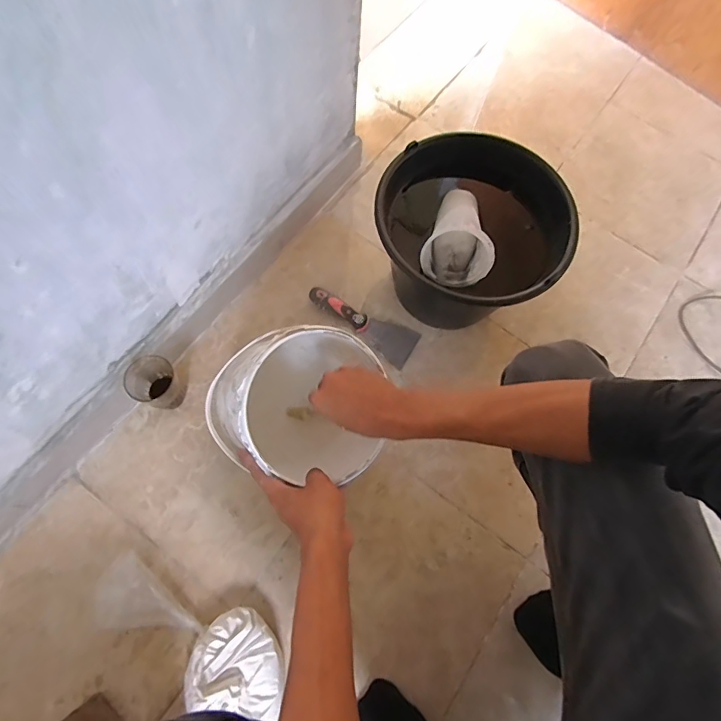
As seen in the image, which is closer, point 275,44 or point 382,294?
point 275,44

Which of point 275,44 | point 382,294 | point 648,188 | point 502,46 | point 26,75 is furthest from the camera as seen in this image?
point 502,46

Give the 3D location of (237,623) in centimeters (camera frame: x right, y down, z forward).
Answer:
(-15.6, 33.3, 57.1)

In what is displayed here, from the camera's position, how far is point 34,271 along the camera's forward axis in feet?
1.405

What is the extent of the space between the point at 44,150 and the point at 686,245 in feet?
3.212

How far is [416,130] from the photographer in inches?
35.43

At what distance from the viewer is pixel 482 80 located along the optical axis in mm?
959

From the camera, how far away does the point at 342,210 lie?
33.17 inches

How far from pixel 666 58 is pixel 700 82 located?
8.7cm

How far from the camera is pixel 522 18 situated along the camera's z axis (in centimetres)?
100.6

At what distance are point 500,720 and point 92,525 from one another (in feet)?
1.974

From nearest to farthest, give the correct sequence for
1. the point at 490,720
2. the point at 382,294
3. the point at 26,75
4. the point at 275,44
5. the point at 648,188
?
the point at 26,75 → the point at 275,44 → the point at 490,720 → the point at 382,294 → the point at 648,188

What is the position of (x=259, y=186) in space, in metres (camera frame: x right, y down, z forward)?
(-0.146, -0.253, 0.655)

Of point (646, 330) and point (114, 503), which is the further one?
point (646, 330)

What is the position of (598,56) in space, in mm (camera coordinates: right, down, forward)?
(511, -654, 970)

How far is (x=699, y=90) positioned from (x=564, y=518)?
103.3 centimetres

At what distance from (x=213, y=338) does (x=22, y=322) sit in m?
0.300

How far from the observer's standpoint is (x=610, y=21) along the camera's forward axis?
987 mm

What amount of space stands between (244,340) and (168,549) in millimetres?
323

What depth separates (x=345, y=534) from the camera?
0.426 metres

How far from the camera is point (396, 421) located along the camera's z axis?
1.480ft

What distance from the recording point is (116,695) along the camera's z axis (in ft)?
1.844

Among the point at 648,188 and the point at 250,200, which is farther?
the point at 648,188
